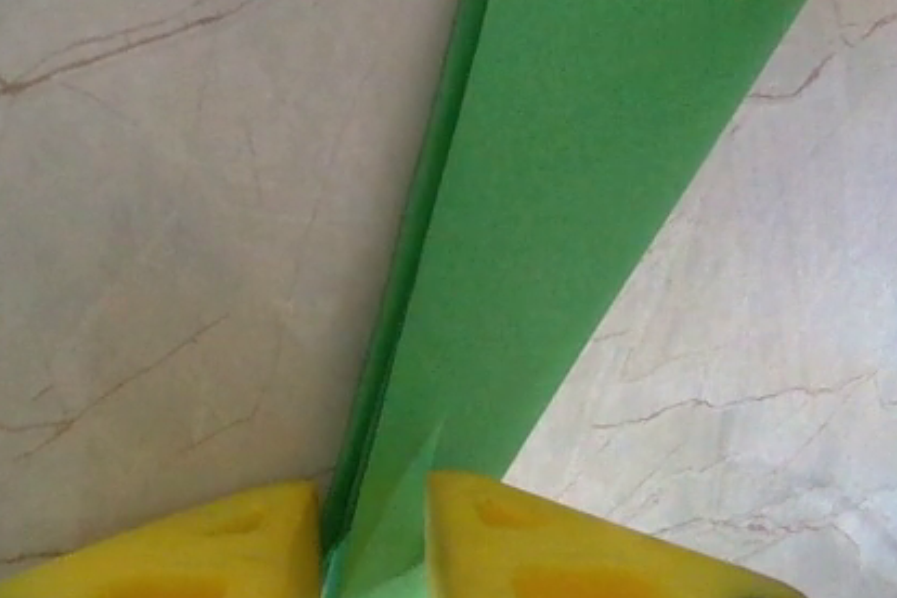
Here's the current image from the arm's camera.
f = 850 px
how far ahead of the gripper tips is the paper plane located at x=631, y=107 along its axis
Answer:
1.0 inches
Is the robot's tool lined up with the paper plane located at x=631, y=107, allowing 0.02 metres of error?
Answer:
No
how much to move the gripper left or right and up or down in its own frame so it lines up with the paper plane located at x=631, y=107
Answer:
Right by 1.2 inches, up by 1.5 inches
